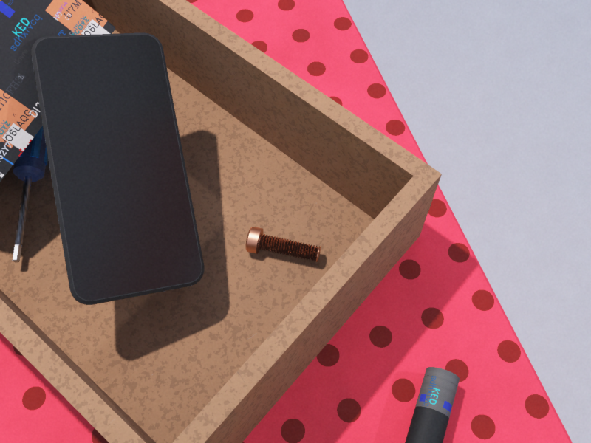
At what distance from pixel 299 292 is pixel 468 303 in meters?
0.099

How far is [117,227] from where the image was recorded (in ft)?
1.121

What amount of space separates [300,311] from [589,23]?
4.387 ft

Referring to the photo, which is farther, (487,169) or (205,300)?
(487,169)

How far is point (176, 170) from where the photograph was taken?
1.177ft

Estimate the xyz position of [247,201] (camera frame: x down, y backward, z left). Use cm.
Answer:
(-1.3, -41.4, 3.0)

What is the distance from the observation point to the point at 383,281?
1.285ft

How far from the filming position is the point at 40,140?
0.417 meters

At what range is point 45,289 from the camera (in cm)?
39.0

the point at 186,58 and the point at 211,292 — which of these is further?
the point at 186,58

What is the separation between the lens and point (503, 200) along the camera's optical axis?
1214mm

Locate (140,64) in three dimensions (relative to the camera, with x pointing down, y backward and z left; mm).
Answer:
(-86, -362, 85)

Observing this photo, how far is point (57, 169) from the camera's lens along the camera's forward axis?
336mm

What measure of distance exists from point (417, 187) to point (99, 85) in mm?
176

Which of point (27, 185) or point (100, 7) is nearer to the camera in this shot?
point (27, 185)

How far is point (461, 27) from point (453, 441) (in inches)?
47.34

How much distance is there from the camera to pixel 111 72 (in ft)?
1.167
